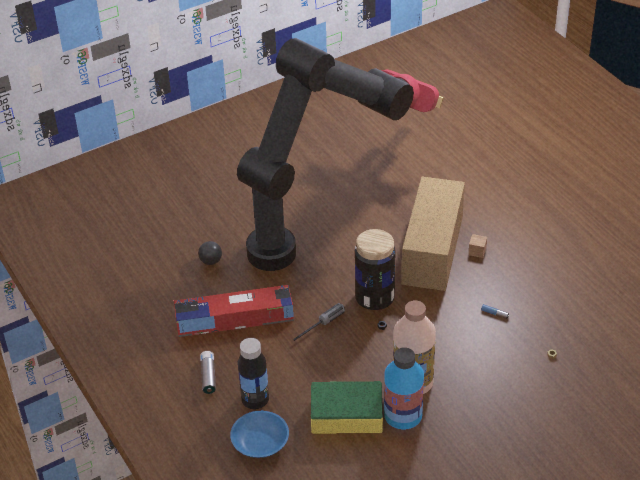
The sponge at (346, 407) to the box at (233, 310), how far in meters?
=> Just about 0.27 m.
The cube at (477, 246) to point (181, 74), how far in meters?
=> Just about 0.65 m.
Point (446, 214) to point (379, 266), how far in meters?
=> Just about 0.18 m.
Point (204, 367) to point (102, 91), how far in meters?
=> Just about 0.62 m.
Point (290, 86) to point (284, 315), how far in meters?
=> Just about 0.36 m.
Give the depth of the cube at (477, 246) relative to the camera. [meters]
=> It's 2.23 m away.
